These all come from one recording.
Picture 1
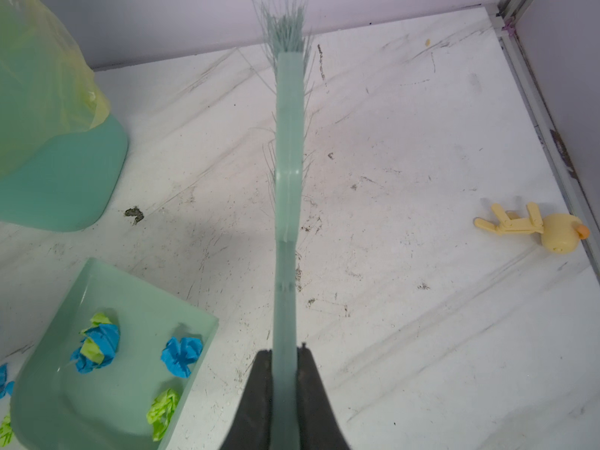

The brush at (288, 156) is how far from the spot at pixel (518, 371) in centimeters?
It's about 36.3 cm.
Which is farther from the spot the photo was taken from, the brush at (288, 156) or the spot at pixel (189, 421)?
Looks like the spot at pixel (189, 421).
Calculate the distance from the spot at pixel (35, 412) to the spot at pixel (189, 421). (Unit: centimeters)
Estimated: 15.0 cm.
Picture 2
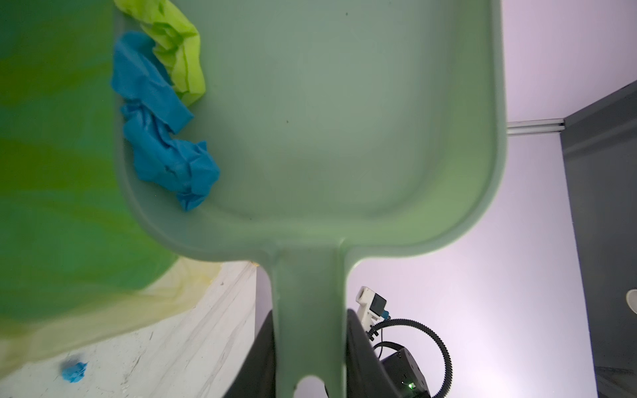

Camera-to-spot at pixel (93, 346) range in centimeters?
Approximately 29.1 cm.
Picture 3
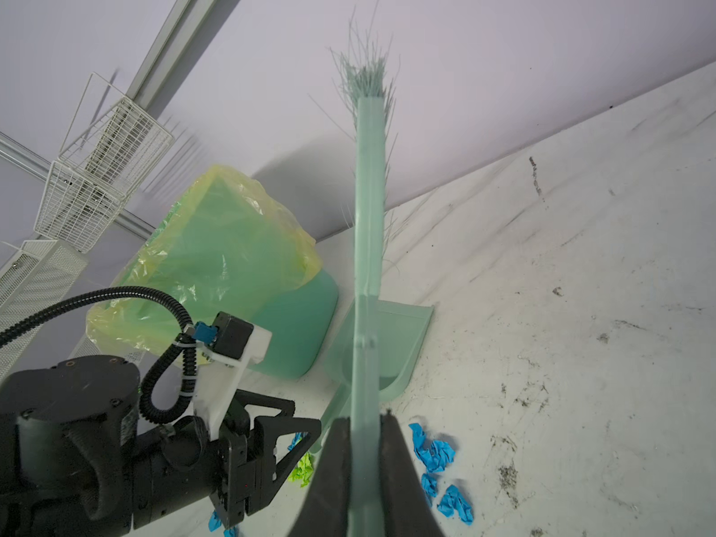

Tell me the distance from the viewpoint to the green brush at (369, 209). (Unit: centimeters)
That's 9.9 cm.
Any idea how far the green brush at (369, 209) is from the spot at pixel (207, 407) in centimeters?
Approximately 23.8 cm.
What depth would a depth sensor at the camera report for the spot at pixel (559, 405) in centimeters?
Close to 26.0 cm.
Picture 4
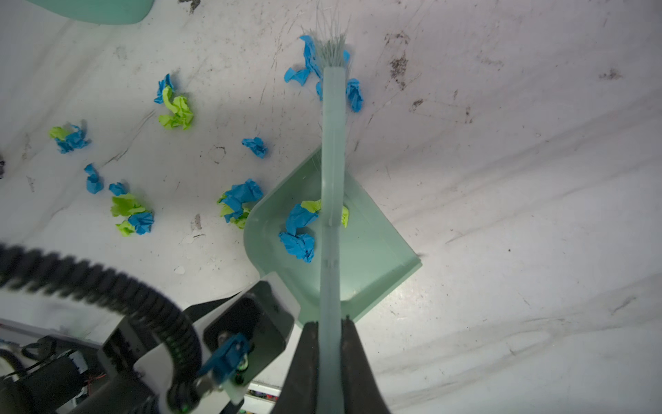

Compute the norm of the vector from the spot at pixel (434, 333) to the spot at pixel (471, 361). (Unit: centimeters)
roughly 3.8 cm
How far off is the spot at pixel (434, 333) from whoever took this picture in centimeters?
Roughly 22.6 cm.
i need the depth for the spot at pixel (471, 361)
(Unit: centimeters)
21.9 cm from the camera.
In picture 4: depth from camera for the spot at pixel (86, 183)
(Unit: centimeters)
That's 34.4 cm.
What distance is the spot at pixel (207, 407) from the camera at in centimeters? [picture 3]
About 25.5 cm.
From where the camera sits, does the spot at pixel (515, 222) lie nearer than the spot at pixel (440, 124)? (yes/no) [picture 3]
yes
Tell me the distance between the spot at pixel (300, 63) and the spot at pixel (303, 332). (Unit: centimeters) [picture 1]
I get 28.3 cm.
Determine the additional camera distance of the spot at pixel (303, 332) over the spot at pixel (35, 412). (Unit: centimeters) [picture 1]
Around 12.2 cm deeper.
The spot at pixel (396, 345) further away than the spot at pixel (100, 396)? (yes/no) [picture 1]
yes
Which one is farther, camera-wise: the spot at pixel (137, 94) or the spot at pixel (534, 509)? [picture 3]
It would be the spot at pixel (137, 94).
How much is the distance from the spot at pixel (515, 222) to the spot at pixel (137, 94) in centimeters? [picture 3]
About 59.1 cm apart.
